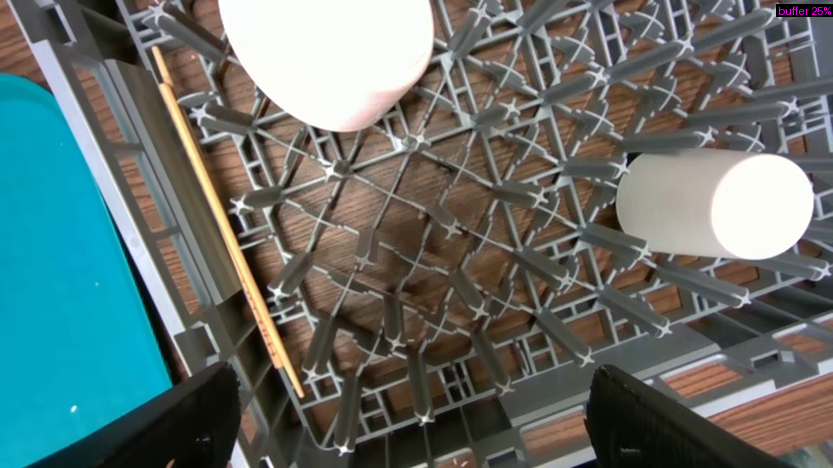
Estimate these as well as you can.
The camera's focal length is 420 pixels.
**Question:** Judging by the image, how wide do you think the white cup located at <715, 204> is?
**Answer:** About 2.4 inches

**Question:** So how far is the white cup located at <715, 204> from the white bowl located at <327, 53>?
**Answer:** About 8.5 inches

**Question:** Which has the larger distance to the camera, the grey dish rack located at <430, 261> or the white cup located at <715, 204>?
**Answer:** The grey dish rack

